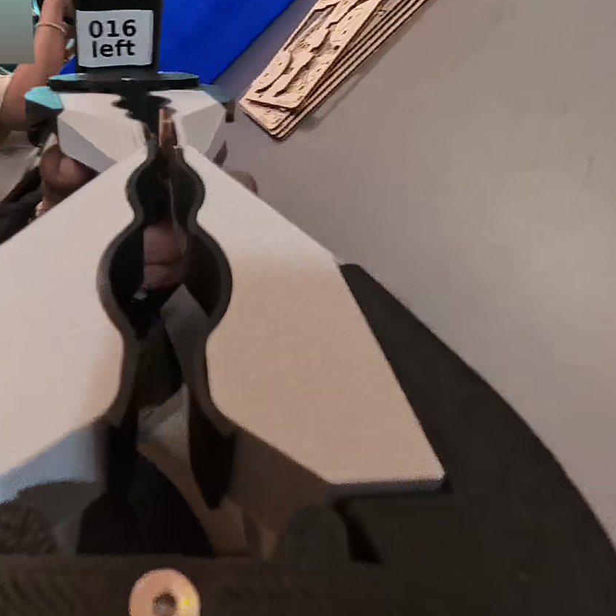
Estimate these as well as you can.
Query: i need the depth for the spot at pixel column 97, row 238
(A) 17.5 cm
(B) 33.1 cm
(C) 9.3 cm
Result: (C) 9.3 cm
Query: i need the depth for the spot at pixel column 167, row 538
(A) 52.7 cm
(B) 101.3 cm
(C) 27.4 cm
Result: (C) 27.4 cm
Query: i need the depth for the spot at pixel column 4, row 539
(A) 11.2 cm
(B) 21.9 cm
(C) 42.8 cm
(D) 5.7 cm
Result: (D) 5.7 cm
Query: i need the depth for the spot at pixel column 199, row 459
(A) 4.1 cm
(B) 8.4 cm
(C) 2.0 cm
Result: (B) 8.4 cm
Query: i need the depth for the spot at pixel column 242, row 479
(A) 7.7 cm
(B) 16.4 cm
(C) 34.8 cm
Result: (A) 7.7 cm
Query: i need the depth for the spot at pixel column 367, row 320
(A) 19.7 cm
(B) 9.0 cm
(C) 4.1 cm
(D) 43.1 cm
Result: (B) 9.0 cm
